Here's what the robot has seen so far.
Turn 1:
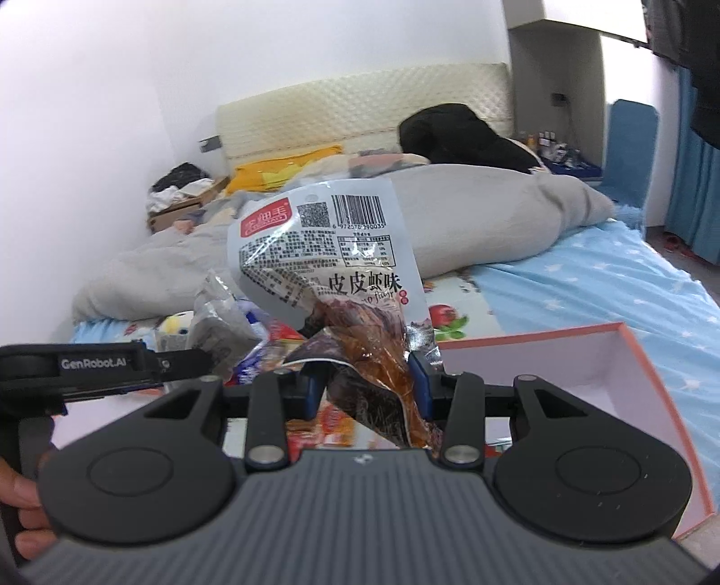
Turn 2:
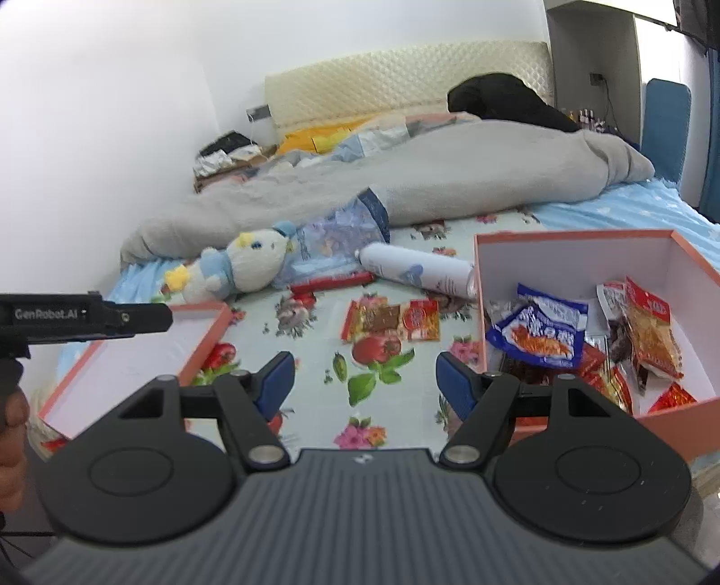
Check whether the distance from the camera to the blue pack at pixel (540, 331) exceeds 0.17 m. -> Yes
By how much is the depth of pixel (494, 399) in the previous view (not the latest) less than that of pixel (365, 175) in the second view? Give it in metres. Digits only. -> 0.77
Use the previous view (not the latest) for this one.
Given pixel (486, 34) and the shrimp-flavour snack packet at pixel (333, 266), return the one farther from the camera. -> pixel (486, 34)
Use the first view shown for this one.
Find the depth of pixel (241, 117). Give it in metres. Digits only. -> 1.78
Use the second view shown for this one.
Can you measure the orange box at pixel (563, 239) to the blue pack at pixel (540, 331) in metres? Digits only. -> 0.14
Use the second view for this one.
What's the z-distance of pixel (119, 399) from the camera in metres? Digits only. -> 0.42
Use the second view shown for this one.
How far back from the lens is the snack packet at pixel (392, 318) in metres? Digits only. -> 0.49
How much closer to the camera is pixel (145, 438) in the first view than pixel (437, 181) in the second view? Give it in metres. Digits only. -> 0.68
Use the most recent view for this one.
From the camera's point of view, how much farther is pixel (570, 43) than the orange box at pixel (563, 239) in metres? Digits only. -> 1.00
